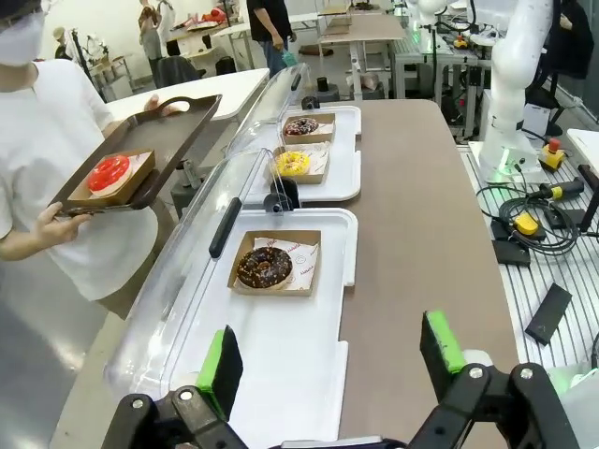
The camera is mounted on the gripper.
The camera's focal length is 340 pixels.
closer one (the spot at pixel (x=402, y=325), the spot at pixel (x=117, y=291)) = the spot at pixel (x=402, y=325)
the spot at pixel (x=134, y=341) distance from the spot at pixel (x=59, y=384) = 170.1 cm
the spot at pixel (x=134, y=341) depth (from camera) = 32.3 cm
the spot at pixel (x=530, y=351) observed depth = 51.8 cm
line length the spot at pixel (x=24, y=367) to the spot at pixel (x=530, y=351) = 240.8 cm
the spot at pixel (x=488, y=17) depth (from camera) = 170.6 cm
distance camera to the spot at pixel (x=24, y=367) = 145.6 cm
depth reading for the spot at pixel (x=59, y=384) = 137.2 cm
